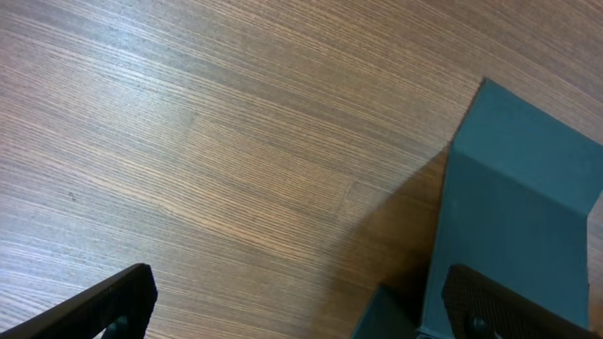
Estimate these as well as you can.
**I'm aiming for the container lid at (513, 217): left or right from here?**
Right.

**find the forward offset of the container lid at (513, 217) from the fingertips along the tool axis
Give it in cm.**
Around 19.3 cm.

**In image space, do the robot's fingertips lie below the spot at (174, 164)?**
Yes.

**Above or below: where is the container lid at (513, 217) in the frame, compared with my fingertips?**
Above.

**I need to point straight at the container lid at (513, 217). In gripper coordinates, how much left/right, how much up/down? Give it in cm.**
22.1 cm to the right, then 11.1 cm down.

